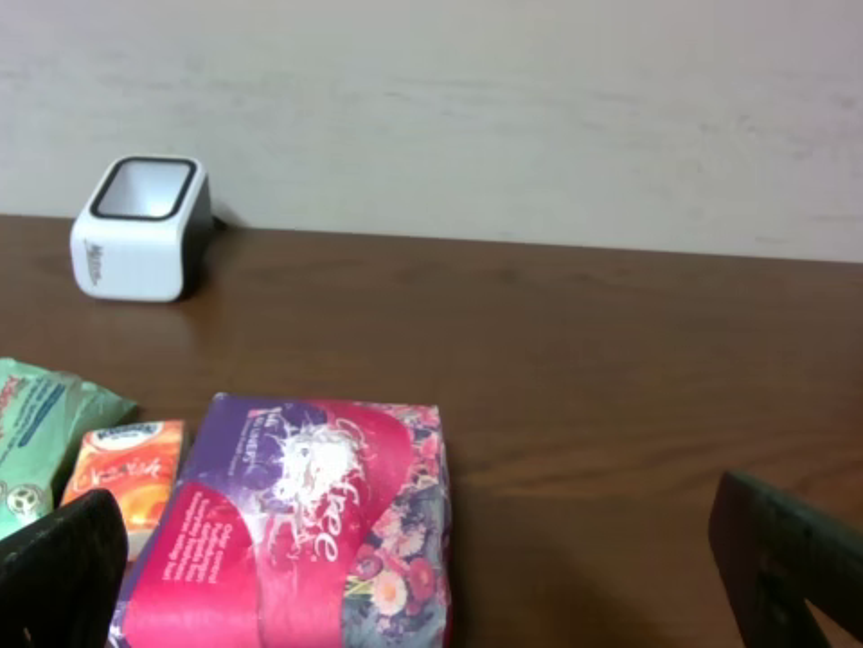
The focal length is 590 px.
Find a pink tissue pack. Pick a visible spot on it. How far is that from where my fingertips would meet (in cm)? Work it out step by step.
Where the fingertips would meet: at (403, 536), depth ≈ 9.5 cm
Pink tissue pack: at (295, 551), depth ≈ 21.4 cm
Ahead = object depth - fingertip depth = 21.4 - 9.5 = 11.9 cm
Right of the fingertips ≈ -4.0 cm
Down from the fingertips ≈ 5.0 cm
Total distance = √(ahead² + right² + down²) = √(11.9² + (-4.0)² + 5.0²) = 13.5 cm
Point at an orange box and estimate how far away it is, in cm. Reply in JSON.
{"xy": [128, 452], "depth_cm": 28.9}
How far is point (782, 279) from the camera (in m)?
0.569
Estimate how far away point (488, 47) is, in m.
0.502
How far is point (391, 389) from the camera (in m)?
0.392
